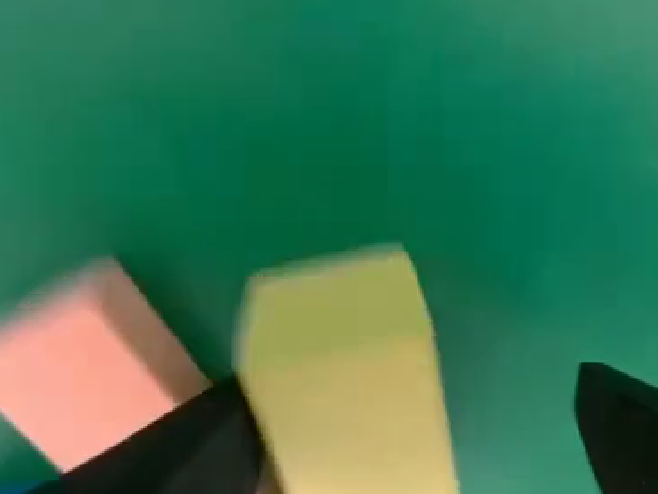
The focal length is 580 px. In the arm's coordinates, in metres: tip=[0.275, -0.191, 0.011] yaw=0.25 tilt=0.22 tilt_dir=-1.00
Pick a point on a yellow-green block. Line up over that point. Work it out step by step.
Yellow-green block: pixel (351, 419)
Spot straight below the gripper: (417, 392)
Gap right in the picture ~ -0.014 m
Gap up in the picture ~ 0.012 m (as if seen from straight overhead; perspective puts the point's pixel below the landing spot)
Picture right, in the arm's axes = (cos(yaw), sin(yaw)) = (cos(0.25), sin(0.25)) = (0.969, 0.247)
Picture up, in the arm's axes = (-sin(yaw), cos(yaw)) = (-0.247, 0.969)
Move = gap right * picture right + gap up * picture up = -0.014 * (0.969, 0.247) + 0.012 * (-0.247, 0.969) = (-0.017, 0.008) m
Goal = tip + move = (0.275, -0.191) + (-0.017, 0.008) = (0.258, -0.183) m
Distance to move = sqrt((-0.017)**2 + 0.008**2) = 0.019 m
Lined up before the move (within 0.02 m)? 0.019 < 0.02, so yes
